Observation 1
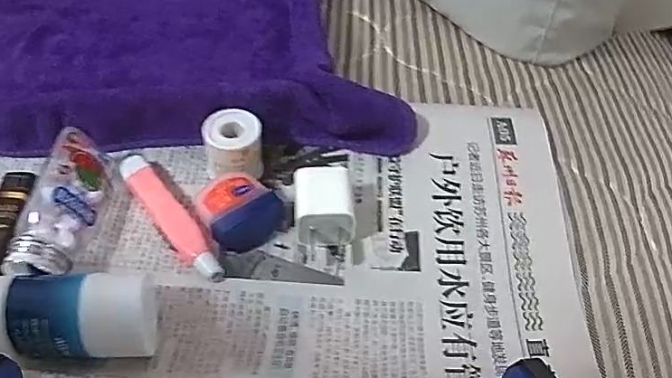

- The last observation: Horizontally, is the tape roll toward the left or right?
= left
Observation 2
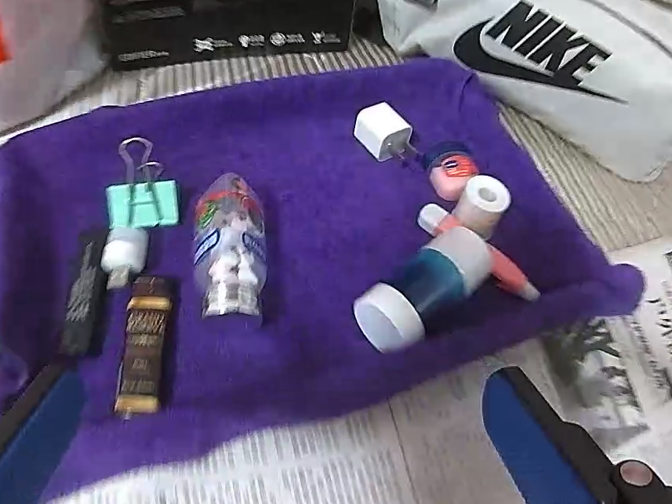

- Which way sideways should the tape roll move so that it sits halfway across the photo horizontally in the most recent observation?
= left
